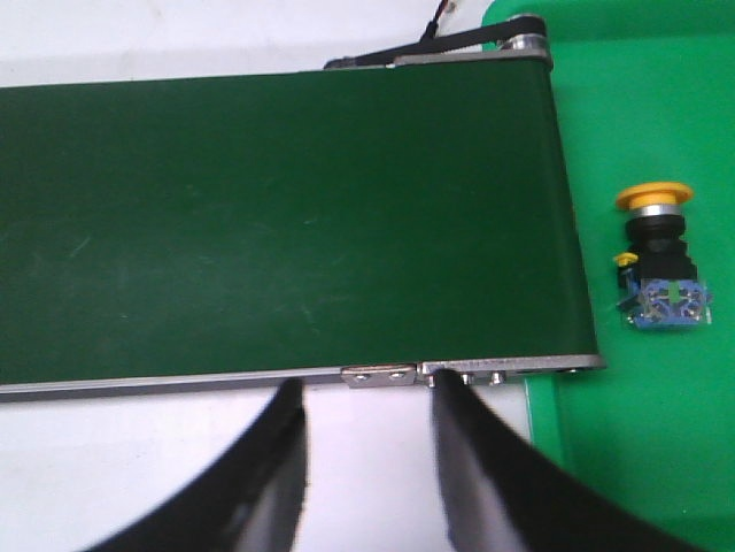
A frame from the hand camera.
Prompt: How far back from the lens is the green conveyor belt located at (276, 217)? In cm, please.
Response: About 26.2cm.

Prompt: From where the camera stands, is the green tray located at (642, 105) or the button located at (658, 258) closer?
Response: I'd say the button.

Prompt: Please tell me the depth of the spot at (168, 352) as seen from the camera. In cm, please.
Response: Roughly 24.5cm from the viewpoint.

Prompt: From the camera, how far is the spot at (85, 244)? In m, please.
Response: Looks like 0.259m.

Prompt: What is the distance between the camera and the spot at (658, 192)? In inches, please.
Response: Approximately 11.8in.

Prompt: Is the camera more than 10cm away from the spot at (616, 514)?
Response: No

